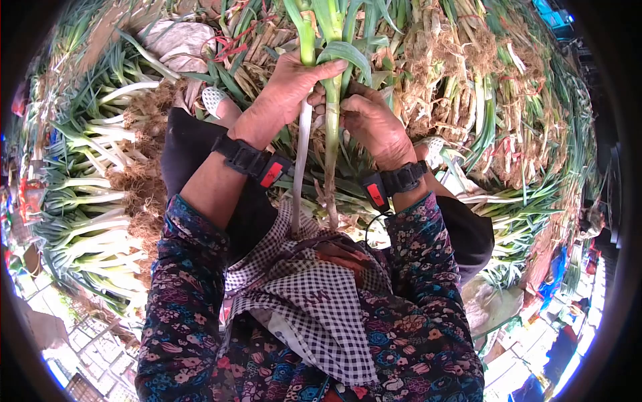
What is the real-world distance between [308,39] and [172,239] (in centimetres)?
31.5

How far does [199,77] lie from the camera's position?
1.946ft

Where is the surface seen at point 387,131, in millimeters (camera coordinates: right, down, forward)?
(101, -87, 258)

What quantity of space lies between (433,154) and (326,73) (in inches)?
26.03

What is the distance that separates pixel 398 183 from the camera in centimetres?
28.3

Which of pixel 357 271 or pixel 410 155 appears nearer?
pixel 410 155

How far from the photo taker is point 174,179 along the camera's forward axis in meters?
0.255

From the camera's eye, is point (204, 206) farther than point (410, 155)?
No

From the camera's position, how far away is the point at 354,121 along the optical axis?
30.3 cm

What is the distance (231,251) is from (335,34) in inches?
14.45

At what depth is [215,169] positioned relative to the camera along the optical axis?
0.749 feet

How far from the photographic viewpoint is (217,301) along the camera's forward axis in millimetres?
257

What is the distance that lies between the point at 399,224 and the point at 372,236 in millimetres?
445

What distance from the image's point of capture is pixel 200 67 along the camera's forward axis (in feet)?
1.912

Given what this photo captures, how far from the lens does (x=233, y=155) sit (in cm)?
22.7

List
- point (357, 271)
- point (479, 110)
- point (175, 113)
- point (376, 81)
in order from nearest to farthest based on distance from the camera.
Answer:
point (175, 113) → point (357, 271) → point (376, 81) → point (479, 110)

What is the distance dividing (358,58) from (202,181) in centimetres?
25.4

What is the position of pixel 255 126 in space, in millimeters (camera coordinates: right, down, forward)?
(-66, -81, 223)

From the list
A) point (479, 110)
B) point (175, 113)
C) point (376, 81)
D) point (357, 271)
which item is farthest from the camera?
point (479, 110)

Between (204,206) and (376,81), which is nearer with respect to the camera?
(204,206)

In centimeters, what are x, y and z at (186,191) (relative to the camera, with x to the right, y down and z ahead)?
(-16.6, -0.5, 23.3)

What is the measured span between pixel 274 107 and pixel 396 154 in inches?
7.02

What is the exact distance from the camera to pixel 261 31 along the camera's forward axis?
570 millimetres
